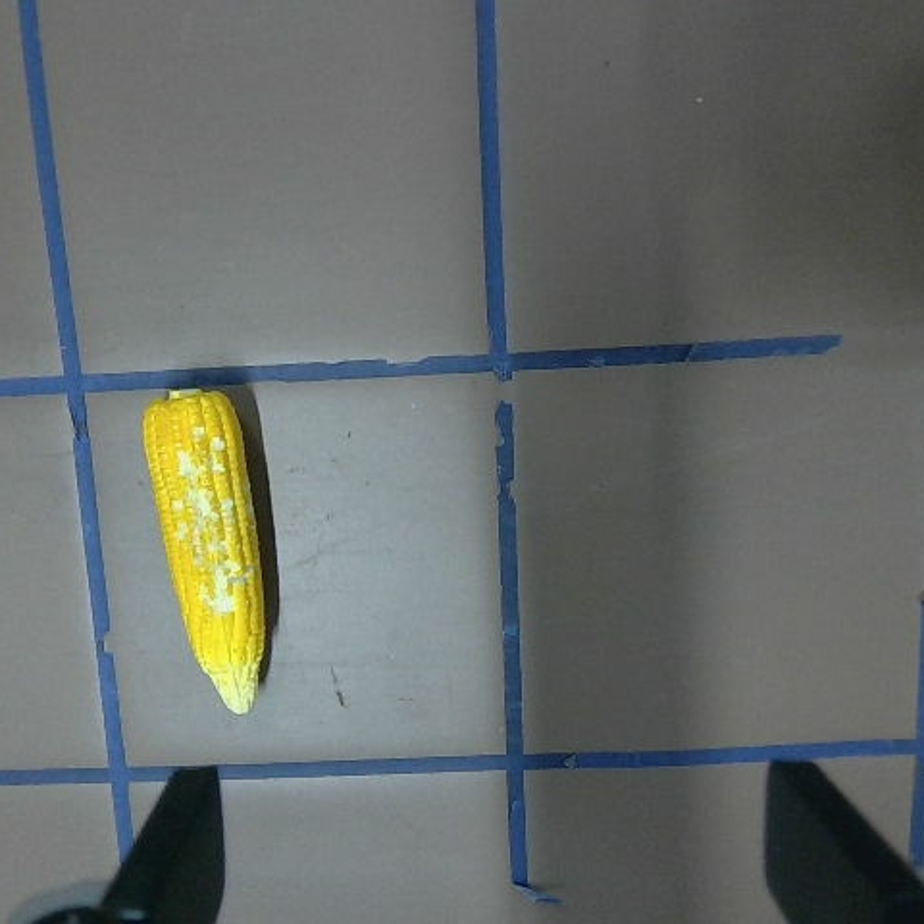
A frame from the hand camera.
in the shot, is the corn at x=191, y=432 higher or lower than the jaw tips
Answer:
higher
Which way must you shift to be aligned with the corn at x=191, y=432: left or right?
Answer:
left
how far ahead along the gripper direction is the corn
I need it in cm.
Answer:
29.9 cm
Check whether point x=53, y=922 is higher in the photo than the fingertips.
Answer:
no
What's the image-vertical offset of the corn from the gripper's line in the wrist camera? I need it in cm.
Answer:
4.1 cm up
